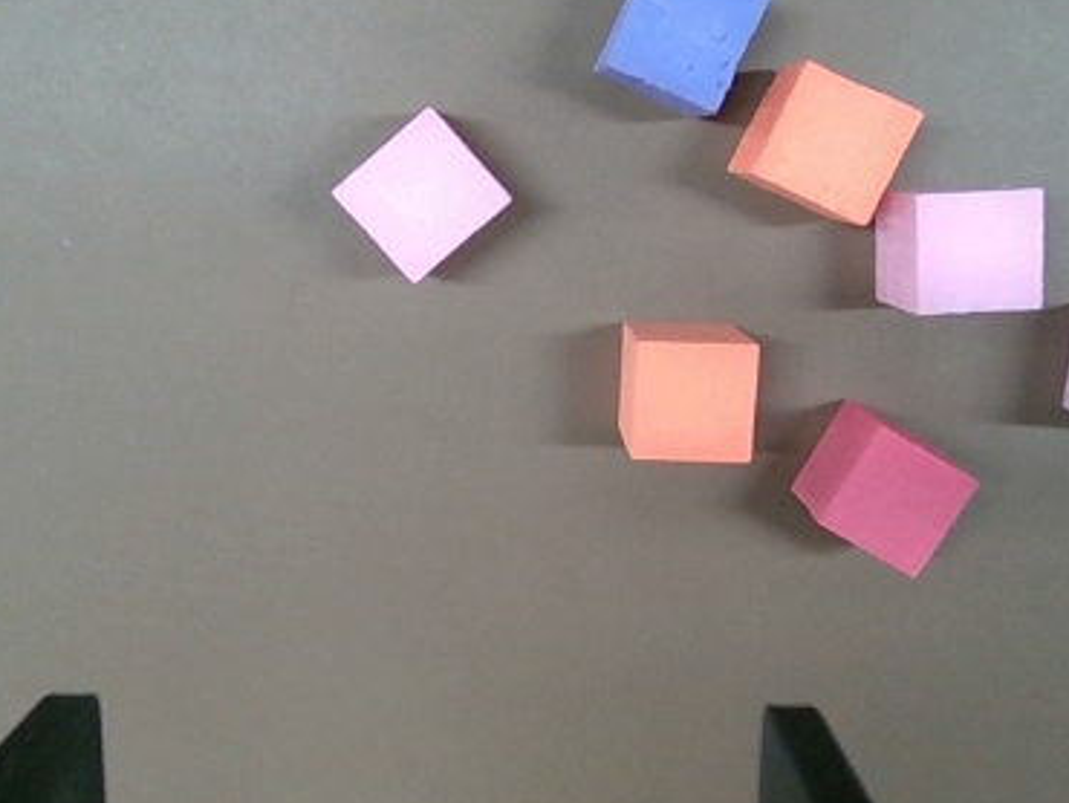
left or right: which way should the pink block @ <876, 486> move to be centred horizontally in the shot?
Left.

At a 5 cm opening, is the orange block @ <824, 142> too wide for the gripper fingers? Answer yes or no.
Yes.

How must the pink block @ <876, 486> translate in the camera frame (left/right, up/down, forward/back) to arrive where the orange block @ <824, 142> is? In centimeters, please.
Left: 3.5 cm, then up: 16.8 cm, then back: 2.9 cm.

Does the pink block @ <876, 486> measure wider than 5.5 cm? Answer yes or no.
Yes.

